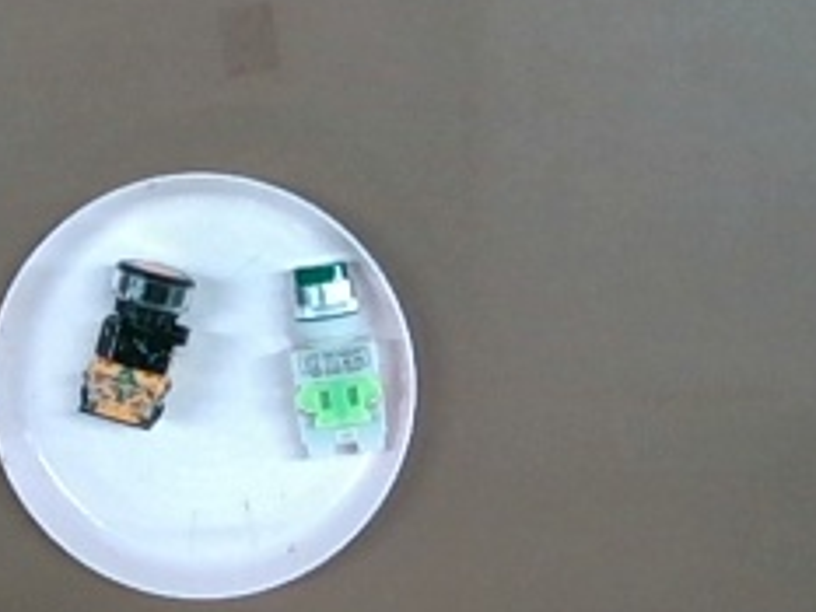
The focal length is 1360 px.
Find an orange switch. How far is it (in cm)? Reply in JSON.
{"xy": [131, 347], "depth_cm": 57.3}
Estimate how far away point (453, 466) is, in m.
0.60
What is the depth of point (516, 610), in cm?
60.1
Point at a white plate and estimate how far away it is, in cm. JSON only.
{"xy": [201, 519], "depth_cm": 60.3}
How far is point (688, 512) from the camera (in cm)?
59.5
